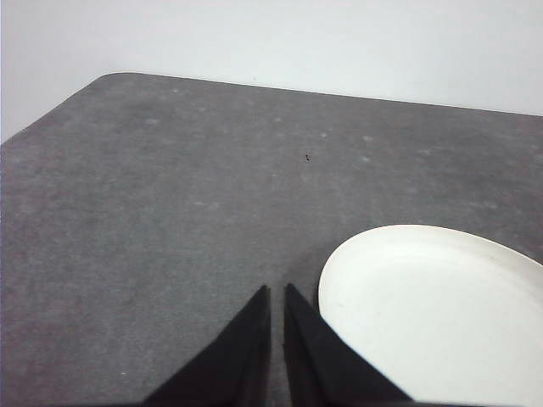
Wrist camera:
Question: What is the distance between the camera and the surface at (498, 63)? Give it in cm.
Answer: 69.5 centimetres.

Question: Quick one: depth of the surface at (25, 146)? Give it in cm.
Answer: 43.5 centimetres.

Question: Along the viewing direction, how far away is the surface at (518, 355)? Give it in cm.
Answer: 26.0 centimetres.

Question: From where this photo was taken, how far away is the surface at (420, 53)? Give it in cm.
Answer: 68.2 centimetres.

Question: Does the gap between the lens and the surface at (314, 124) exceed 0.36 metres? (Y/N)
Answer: Y.

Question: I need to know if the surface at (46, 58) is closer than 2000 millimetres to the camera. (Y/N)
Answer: Y.

